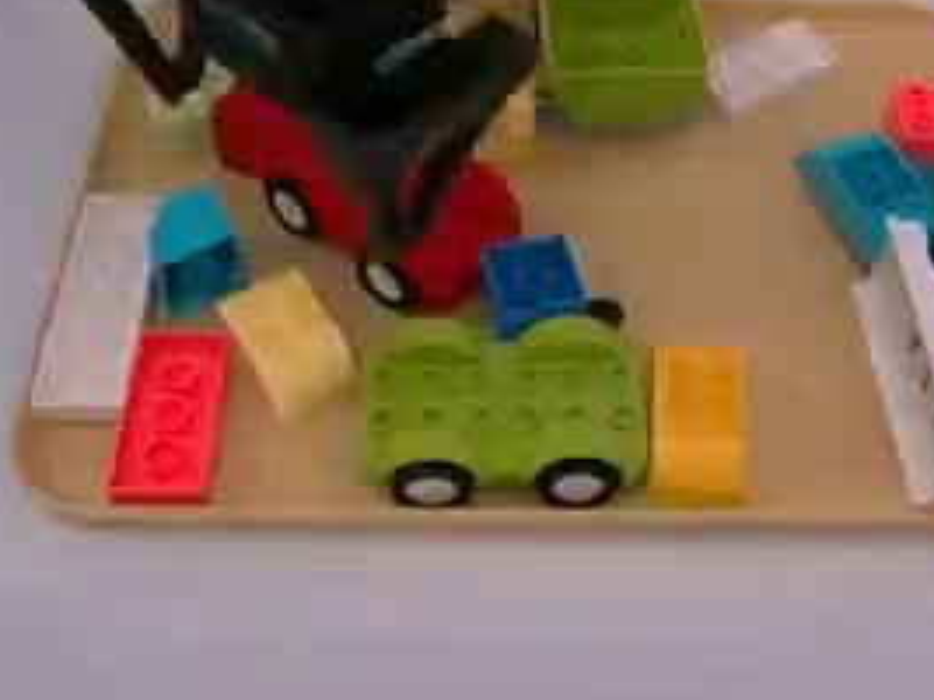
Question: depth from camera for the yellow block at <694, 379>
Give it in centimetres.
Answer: The yellow block at <694, 379> has a depth from the camera of 47.4 centimetres.

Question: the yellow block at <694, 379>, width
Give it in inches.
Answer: The real-world width of the yellow block at <694, 379> is close to 1.2 inches.

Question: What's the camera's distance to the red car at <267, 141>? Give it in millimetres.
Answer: In camera coordinates, the red car at <267, 141> has a depth of 531 millimetres.

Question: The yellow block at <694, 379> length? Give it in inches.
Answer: The actual length of the yellow block at <694, 379> is close to 2.1 inches.

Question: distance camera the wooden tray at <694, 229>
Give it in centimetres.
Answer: The distance from the camera to the wooden tray at <694, 229> is 54.8 centimetres.

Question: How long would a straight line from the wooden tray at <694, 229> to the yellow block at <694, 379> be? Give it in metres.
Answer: The direct distance between the wooden tray at <694, 229> and the yellow block at <694, 379> works out to 0.089 metres.

